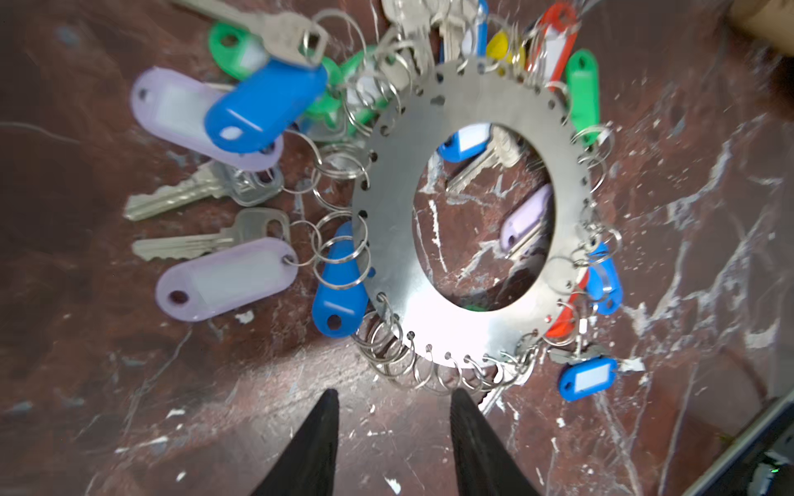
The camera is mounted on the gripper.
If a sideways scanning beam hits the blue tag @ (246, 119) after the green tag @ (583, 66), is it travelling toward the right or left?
Left
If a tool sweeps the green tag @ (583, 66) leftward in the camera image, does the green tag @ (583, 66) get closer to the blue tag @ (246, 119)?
Yes
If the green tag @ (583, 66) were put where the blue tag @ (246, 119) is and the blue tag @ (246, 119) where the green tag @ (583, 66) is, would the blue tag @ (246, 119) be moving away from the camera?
Yes
